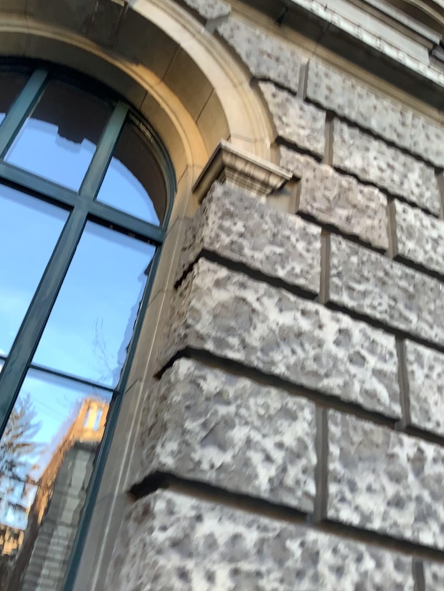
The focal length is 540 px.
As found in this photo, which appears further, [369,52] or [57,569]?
[369,52]

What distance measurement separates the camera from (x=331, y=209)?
9.82 ft

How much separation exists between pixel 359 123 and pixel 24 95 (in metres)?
2.12

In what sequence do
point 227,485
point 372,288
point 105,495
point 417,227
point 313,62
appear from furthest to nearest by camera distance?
1. point 313,62
2. point 417,227
3. point 372,288
4. point 105,495
5. point 227,485

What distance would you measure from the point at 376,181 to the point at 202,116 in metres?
1.16

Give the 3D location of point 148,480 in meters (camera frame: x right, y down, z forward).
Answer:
(-0.26, 0.67, 1.96)

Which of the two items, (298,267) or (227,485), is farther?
(298,267)

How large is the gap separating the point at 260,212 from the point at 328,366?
0.85 meters

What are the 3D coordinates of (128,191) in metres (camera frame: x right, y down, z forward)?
(-0.84, -0.93, 4.80)

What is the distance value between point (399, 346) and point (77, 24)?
2709 millimetres

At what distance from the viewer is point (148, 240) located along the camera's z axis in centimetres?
322

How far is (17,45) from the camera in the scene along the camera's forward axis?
3.30 metres

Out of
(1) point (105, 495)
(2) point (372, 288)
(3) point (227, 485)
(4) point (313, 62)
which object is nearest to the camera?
(3) point (227, 485)

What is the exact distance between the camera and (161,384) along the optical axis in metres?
2.14

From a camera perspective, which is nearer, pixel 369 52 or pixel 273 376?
pixel 273 376

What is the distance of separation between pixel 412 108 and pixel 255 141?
1598 millimetres

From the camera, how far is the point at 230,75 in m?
3.30

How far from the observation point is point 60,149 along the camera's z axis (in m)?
4.46

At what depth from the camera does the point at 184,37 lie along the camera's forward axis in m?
3.33

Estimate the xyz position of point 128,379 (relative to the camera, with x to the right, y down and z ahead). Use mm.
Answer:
(-450, 404, 2599)

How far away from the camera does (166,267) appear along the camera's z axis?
9.23ft

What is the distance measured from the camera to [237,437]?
2040mm

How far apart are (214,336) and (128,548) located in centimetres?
84
